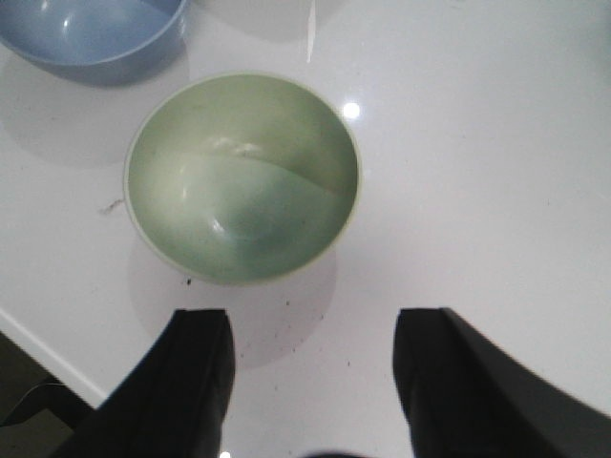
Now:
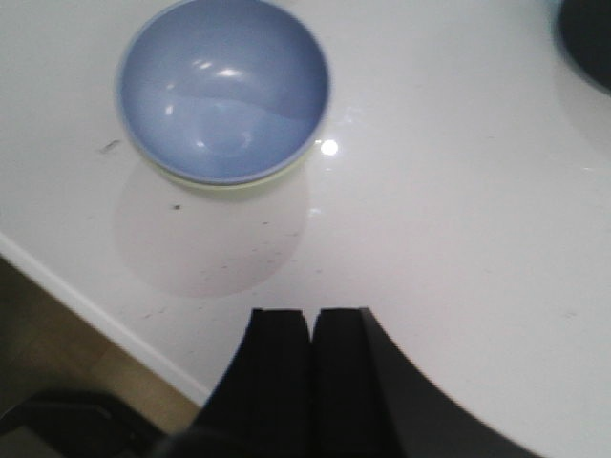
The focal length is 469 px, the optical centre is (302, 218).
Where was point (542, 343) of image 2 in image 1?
out of view
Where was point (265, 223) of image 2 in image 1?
[288, 303]
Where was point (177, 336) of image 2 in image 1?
hidden
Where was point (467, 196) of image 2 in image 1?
[521, 273]
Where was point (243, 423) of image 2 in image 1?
on the gripper
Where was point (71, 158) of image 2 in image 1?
[71, 219]
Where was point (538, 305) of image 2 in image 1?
hidden
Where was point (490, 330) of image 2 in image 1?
hidden
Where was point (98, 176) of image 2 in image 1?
[102, 242]
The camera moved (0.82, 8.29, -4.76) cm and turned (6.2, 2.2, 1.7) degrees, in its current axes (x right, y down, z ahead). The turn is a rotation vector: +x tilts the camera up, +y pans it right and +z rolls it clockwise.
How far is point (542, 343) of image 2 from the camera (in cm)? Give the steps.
Match in image 1: out of view, so can't triangulate
Estimated depth ≈ 31.7 cm
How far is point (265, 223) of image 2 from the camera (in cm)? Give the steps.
Match in image 1: (288, 303)
Lens distortion: small
With the camera's turn undone = (288, 303) rotated by (-6.2, -2.2, -1.7) degrees = (273, 358)
Shift in y = 358 - 223 = 135 px
Pixels from centre = 358 - 218 = 140 px
Depth = (focal length · move down - pixels from centre · move ahead) / shift = (469 · 8.29 - 140 · (-4.76)) / 135 = (3888.01 - (-666.4)) / 135 = 4554.41 / 135 = 33.7 cm
